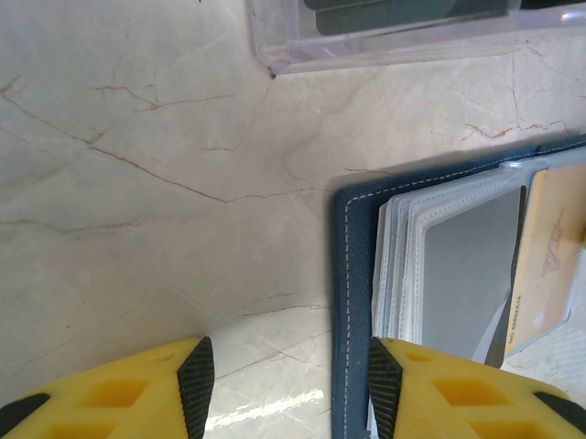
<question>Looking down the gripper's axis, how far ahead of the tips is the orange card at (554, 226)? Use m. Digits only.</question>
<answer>0.071</answer>
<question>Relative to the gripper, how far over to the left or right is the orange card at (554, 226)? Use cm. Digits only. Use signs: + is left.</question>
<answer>-11.6</answer>
